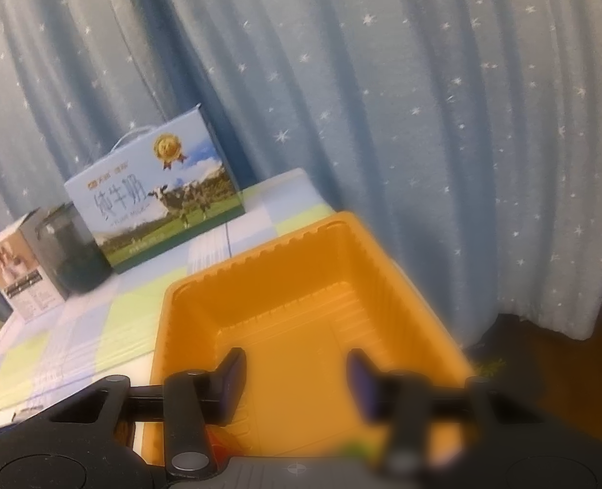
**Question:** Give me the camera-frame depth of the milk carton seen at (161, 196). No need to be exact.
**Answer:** 23 inches

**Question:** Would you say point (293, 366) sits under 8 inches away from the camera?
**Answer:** no

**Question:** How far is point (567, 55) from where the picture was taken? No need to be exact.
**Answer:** 22 inches

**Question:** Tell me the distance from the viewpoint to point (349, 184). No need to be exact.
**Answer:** 32 inches

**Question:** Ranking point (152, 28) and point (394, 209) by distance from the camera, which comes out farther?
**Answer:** point (394, 209)

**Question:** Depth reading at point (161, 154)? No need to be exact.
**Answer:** 22 inches

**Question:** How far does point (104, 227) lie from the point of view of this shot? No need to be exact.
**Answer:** 23 inches

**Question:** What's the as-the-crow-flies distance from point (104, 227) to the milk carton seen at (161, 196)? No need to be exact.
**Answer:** 5 inches

